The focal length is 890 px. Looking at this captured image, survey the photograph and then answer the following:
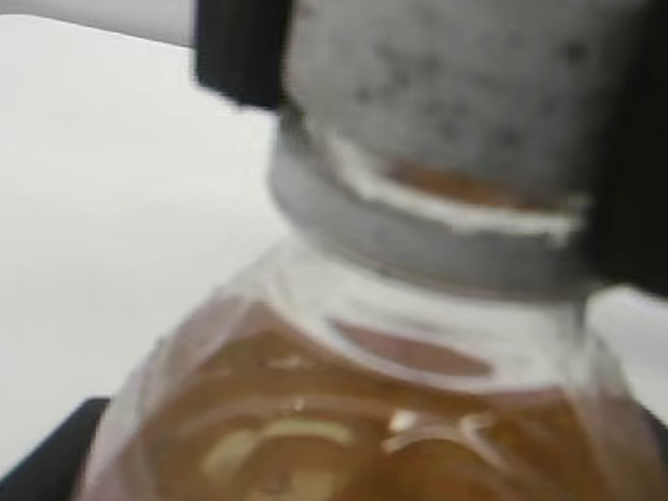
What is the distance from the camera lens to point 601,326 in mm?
413

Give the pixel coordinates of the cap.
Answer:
(466, 53)

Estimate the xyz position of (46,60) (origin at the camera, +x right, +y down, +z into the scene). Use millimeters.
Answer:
(-210, -139, 646)

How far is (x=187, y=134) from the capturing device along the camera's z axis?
559mm

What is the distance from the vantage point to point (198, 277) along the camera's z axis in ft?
1.370

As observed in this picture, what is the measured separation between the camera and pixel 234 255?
1.438ft

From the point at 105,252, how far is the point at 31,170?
3.90 inches

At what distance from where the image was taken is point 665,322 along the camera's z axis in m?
0.421

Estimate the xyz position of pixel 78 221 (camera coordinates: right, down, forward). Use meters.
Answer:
(-0.129, -0.015, 0.452)

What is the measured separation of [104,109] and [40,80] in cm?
6.6

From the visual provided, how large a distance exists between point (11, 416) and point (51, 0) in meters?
0.501

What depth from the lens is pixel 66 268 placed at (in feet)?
1.356

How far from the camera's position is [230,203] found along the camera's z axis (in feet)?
1.596

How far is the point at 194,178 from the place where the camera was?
1.666 feet
